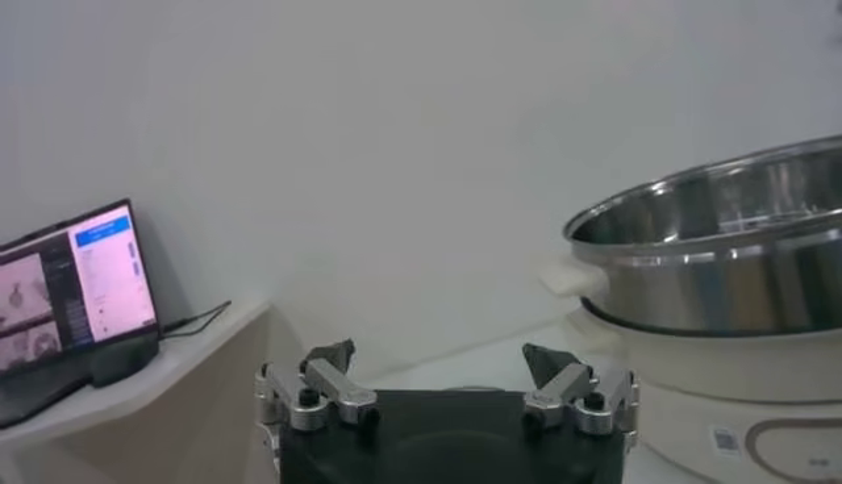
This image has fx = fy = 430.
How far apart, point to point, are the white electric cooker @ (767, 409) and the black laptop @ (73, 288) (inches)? 39.6
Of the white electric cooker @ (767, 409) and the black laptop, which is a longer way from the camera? black laptop
